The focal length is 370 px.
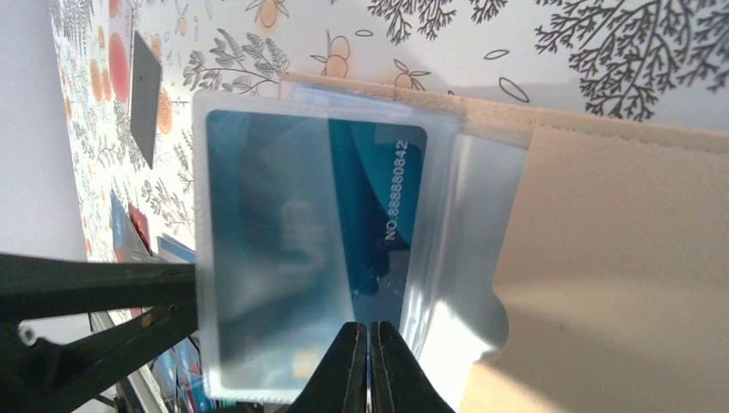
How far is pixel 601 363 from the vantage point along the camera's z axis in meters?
0.073

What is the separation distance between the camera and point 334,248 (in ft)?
0.330

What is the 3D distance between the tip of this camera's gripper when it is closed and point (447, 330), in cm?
2.3

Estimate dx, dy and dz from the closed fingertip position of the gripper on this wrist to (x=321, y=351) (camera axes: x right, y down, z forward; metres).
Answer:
(-0.015, 0.009, 0.015)

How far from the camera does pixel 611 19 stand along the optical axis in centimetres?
7.1

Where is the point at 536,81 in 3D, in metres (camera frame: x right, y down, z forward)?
(0.038, -0.029, 0.082)

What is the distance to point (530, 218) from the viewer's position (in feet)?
0.268

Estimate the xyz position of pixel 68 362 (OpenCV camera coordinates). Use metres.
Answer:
(-0.093, 0.048, 0.114)

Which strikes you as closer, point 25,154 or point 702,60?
point 702,60

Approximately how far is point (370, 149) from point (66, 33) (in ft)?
1.686

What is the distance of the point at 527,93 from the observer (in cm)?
8.4

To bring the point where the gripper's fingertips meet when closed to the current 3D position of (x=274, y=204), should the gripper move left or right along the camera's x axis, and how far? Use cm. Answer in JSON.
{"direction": "left", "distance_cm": 2.6}

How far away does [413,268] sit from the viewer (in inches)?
4.18

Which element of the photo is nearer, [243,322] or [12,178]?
[243,322]

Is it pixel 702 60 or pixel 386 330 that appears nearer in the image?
pixel 702 60

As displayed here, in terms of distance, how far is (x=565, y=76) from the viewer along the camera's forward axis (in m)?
0.078

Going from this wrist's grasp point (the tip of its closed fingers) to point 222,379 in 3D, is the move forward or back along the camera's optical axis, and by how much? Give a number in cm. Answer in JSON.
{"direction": "forward", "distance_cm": 1.8}

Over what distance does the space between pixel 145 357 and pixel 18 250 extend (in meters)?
0.630

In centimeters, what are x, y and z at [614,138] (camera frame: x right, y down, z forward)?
(4.7, -1.3, 7.0)

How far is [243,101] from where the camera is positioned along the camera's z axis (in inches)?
3.44

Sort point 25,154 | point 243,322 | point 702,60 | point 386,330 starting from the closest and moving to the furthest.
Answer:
point 702,60, point 386,330, point 243,322, point 25,154

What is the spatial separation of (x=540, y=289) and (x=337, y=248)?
2.00 inches

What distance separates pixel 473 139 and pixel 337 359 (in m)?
0.060

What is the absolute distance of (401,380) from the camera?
2.44 inches

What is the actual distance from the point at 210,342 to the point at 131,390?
47.9 centimetres

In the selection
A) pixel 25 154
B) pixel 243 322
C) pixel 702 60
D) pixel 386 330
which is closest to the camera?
pixel 702 60

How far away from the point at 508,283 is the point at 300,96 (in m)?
0.099
